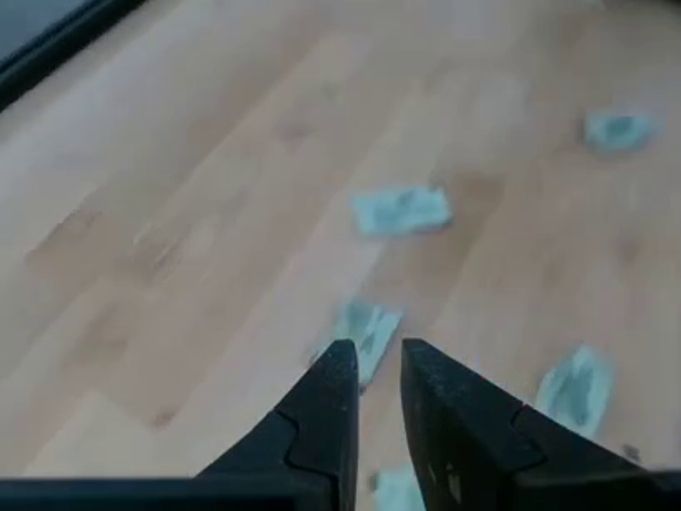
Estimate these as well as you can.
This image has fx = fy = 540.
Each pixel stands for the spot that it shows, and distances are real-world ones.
(1) Find the distance between the spot at pixel 79,243 and the spot at pixel 600,142.
Solution: 14.3 inches
(2) Find the distance between the spot at pixel 150,393 and the spot at pixel 165,358.
Solution: 0.8 inches
(3) Find the distance between the spot at pixel 626,217 and the spot at pixel 468,138.
Solution: 4.6 inches
(4) Looking at this photo, what's the depth of the spot at pixel 150,393?
Solution: 11.1 inches
(5) Depth check: is the spot at pixel 468,138 in front of the spot at pixel 79,243 from the camera's point of view? Yes or no?
Solution: no
(6) What's the range from the camera to the spot at pixel 626,217?
Solution: 14.1 inches
